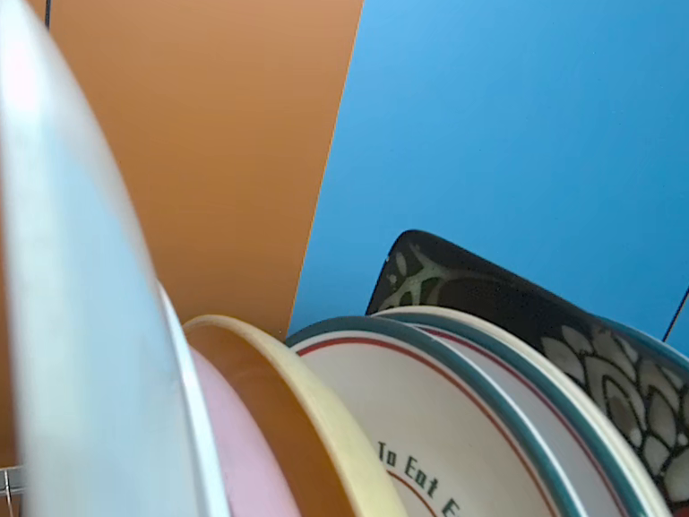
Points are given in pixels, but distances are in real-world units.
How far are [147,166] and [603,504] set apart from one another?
1.112 feet

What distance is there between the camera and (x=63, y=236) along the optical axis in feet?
0.199

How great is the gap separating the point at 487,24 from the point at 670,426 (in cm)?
30.7

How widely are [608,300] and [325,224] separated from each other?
0.249m

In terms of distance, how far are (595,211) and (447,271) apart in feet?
0.948

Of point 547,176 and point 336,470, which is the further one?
point 547,176

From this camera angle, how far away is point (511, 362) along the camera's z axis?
201 millimetres

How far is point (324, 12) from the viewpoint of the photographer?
16.16 inches

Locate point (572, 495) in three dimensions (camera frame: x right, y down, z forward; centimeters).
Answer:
(5.2, 5.4, 15.9)

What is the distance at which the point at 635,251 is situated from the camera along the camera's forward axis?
542mm

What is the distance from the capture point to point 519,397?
0.196m

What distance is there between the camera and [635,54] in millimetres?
480

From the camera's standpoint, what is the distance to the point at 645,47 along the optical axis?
48.0cm

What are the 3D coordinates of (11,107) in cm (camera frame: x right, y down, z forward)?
(-3.9, -1.7, 6.5)

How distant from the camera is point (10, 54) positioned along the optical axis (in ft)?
0.226

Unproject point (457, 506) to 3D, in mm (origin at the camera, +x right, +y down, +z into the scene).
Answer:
(33, 74, 201)

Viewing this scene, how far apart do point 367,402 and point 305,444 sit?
0.306ft

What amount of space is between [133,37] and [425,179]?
23.0cm

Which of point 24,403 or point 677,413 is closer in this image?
point 24,403

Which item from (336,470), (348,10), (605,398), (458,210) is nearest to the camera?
(336,470)

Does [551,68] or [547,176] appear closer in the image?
[551,68]

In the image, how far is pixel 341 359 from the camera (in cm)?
23.7

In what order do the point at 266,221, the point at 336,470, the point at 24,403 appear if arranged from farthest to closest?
the point at 266,221
the point at 336,470
the point at 24,403
